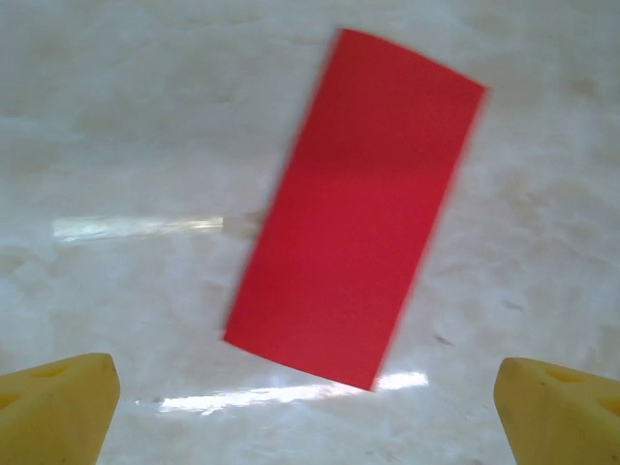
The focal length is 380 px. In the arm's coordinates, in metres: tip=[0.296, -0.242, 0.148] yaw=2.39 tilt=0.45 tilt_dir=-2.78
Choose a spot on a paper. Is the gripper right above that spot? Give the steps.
Paper: at (358, 207)
Going straight down, the gripper lands at: (258, 282)
Offset right in the picture ≈ 0.060 m
Offset up in the picture ≈ 0.044 m
Picture right, in the arm's axes = (cos(yaw), sin(yaw)) = (cos(2.39), sin(2.39)) = (-0.731, 0.683)
Picture up, in the arm's axes = (-sin(yaw), cos(yaw)) = (-0.683, -0.731)
Move = offset right * picture right + offset up * picture up = 0.060 * (-0.731, 0.683) + 0.044 * (-0.683, -0.731) = (-0.074, 0.009) m
New position = tip + move = (0.296, -0.242) + (-0.074, 0.009) = (0.222, -0.233) m
Distance to move = sqrt((-0.074)^2 + 0.009^2) = 0.075 m
Lined up (within 0.02 m)? 0.075 >= 0.02, so no
